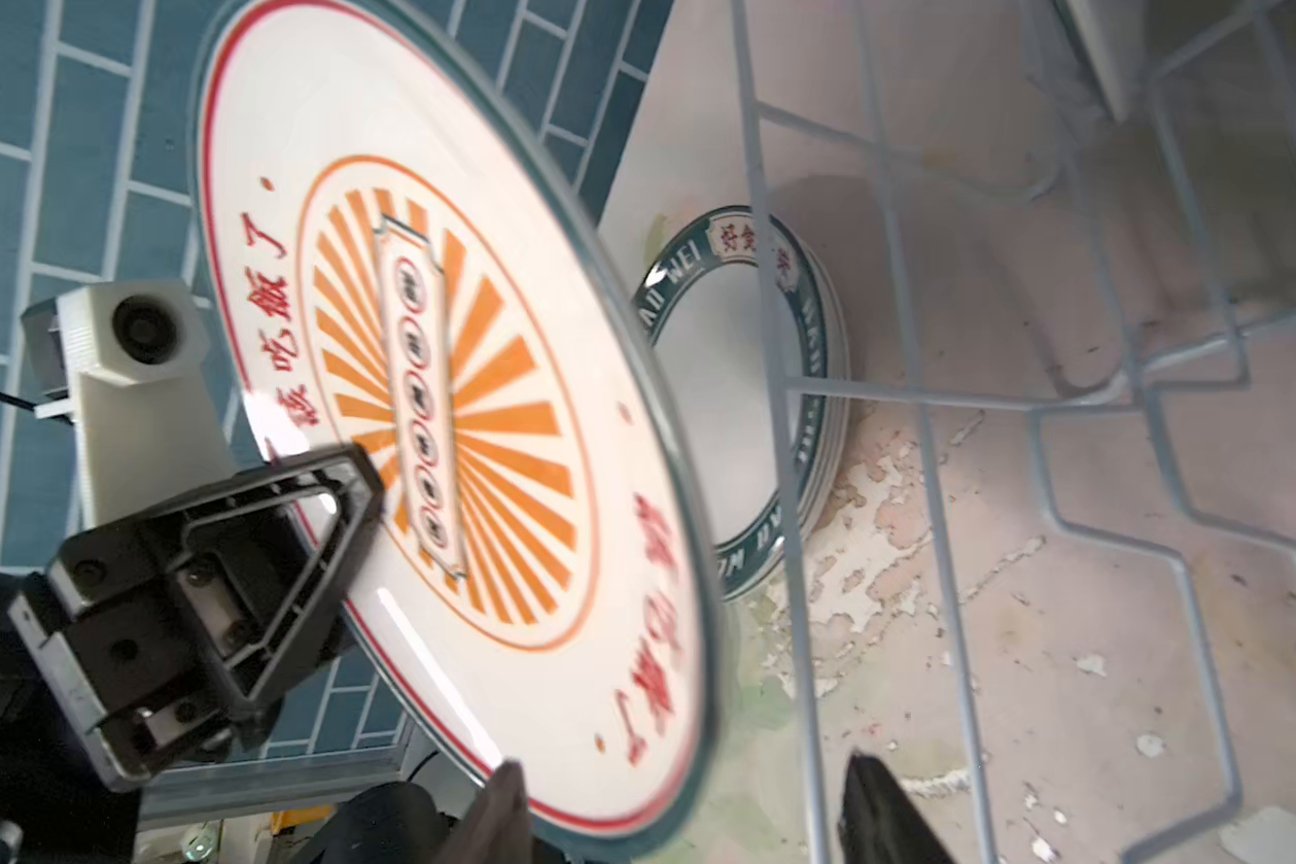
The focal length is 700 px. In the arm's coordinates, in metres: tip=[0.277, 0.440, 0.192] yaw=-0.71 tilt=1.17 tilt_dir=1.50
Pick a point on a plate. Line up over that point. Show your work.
Plate: at (429, 322)
Going straight down, the gripper lands at: (1196, 734)
Offset right in the image ≈ -0.041 m
Offset up in the image ≈ 0.075 m
Image right, in the arm's axes = (cos(yaw), sin(yaw)) = (cos(-0.71), sin(-0.71)) = (0.758, -0.652)
Image up, in the arm's axes = (-sin(yaw), cos(yaw)) = (0.652, 0.758)
Move = offset right × image right + offset up × image up = -0.041 × (0.758, -0.652) + 0.075 × (0.652, 0.758) = (0.018, 0.084) m
Goal = tip + move = (0.277, 0.440) + (0.018, 0.084) = (0.295, 0.524) m
Distance to move = √(0.018² + 0.084²) = 0.086 m
Lined up already (within 0.02 m)? 0.086 ≥ 0.02, so no
